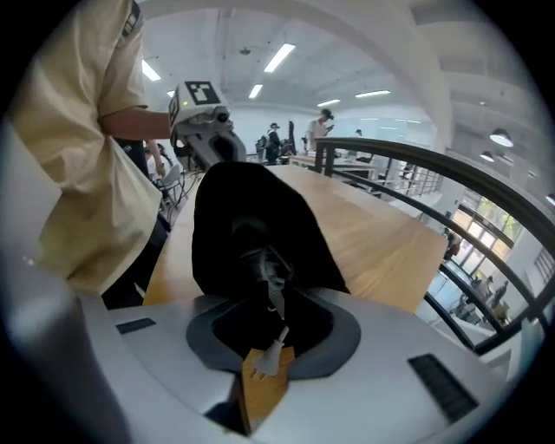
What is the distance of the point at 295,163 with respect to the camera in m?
2.01

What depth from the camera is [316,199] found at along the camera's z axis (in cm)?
48.6

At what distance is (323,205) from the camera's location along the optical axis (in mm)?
438

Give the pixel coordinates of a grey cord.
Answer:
[270,278]

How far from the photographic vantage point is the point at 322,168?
1.09 meters

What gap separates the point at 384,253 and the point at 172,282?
0.43 metres

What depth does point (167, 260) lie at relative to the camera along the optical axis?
0.22m

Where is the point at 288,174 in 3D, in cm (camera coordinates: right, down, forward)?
(7.4, -28.4, 83.4)

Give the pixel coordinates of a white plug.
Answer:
(264, 360)

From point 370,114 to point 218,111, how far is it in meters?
6.29

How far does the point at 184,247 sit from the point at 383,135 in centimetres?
614.8

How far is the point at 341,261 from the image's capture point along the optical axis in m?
0.23

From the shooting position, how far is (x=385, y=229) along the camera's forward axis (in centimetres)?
31.6

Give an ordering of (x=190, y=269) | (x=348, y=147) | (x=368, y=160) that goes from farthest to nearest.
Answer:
1. (x=368, y=160)
2. (x=348, y=147)
3. (x=190, y=269)

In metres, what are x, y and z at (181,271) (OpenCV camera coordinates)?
(-0.175, 0.099, 0.199)

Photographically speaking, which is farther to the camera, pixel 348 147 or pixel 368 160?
pixel 368 160

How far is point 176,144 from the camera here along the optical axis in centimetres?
16.6

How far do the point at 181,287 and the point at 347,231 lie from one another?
1.230ft

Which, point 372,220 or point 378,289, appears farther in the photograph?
point 372,220
